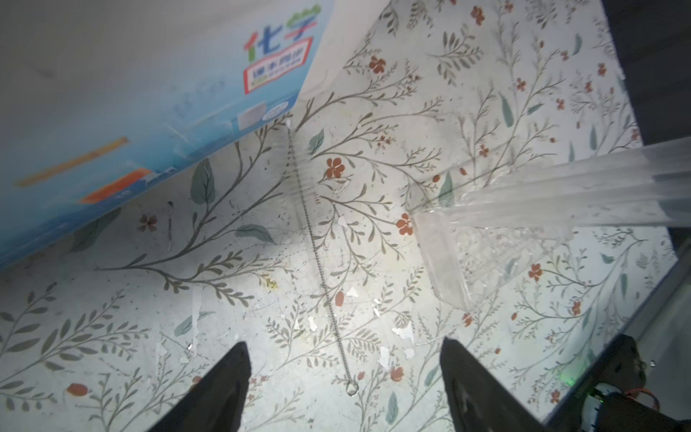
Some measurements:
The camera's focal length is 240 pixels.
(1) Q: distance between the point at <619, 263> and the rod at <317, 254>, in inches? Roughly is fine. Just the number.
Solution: 15
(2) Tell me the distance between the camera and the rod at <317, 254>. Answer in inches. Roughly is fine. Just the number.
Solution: 7
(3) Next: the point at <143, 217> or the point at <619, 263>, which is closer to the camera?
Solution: point at <143, 217>
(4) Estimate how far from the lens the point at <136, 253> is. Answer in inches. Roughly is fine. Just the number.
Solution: 6
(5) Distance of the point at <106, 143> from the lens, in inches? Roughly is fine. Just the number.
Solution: 3
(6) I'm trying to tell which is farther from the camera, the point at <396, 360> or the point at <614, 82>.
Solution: point at <614, 82>
